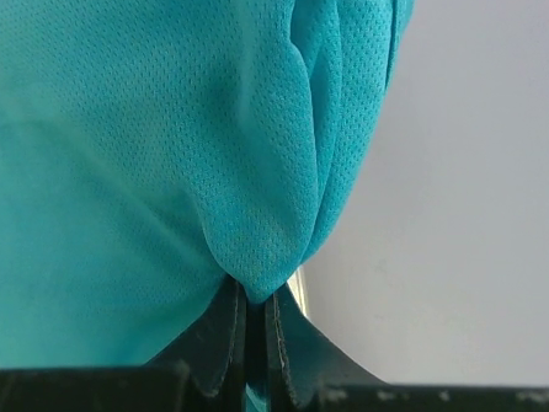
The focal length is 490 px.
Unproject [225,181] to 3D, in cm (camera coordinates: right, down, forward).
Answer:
(-1.1, -0.6, 11.2)

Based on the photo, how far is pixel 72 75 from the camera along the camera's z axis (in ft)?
0.403

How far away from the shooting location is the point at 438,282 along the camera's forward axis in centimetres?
44.6

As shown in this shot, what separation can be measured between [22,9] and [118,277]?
0.077 metres

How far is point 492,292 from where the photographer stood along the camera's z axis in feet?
1.364

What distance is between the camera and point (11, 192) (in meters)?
0.153

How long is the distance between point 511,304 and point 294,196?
0.370m

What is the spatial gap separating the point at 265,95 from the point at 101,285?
0.285 ft

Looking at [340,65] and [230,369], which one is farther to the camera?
[340,65]

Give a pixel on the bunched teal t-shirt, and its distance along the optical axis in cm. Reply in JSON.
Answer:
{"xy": [104, 129], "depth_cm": 12.5}

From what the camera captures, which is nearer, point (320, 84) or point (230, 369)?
point (230, 369)

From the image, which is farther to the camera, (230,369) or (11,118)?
(11,118)

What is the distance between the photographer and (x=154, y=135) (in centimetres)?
11.9

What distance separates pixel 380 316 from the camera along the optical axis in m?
0.493

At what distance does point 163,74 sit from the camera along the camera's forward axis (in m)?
0.112

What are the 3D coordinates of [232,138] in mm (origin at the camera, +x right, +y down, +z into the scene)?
(-10, -15, 111)

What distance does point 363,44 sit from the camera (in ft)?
0.347

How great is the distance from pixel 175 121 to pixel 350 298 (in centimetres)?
43.1
